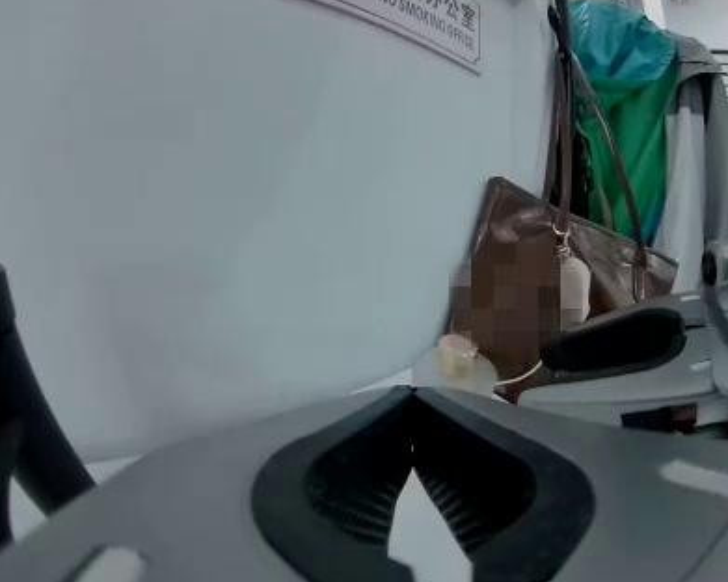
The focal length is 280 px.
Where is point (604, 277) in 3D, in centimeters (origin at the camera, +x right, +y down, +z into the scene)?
(30.4, -0.9, 28.3)

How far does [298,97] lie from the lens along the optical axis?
19.0 cm

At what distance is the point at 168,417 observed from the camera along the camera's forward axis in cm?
21.0

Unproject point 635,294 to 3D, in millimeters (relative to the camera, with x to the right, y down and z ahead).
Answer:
(362, 16, 278)

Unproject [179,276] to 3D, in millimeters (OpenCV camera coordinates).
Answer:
(-134, -8, 190)

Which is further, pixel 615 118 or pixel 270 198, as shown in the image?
pixel 615 118

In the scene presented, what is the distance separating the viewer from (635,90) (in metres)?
0.276

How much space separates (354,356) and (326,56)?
0.926ft

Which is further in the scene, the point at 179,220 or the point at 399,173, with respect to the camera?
the point at 399,173

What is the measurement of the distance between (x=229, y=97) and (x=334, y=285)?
175mm

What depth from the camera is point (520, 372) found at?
29.6 centimetres

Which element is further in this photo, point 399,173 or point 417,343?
point 417,343

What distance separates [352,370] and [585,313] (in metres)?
0.274

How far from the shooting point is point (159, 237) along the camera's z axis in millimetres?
175

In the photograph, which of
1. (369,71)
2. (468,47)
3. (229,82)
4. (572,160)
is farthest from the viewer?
(572,160)

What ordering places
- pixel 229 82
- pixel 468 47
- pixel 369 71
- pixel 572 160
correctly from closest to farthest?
pixel 229 82 → pixel 369 71 → pixel 468 47 → pixel 572 160

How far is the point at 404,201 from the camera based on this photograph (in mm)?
271

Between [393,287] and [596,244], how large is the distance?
0.913 feet

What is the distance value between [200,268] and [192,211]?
0.042 metres

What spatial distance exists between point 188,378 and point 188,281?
8.0 centimetres

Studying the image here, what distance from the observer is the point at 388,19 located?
0.195 meters

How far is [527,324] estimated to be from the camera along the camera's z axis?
0.976 feet

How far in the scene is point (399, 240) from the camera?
11.11 inches
